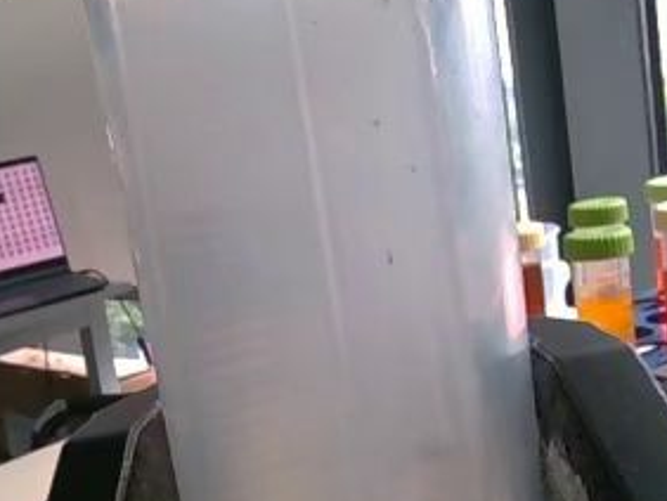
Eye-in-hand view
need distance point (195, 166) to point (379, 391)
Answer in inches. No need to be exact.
1 inch
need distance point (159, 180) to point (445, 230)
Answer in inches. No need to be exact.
1 inch
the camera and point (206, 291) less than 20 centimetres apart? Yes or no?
Yes
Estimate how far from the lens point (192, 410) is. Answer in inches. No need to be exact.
3 inches
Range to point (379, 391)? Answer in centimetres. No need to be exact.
7 centimetres
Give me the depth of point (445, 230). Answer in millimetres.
74 millimetres
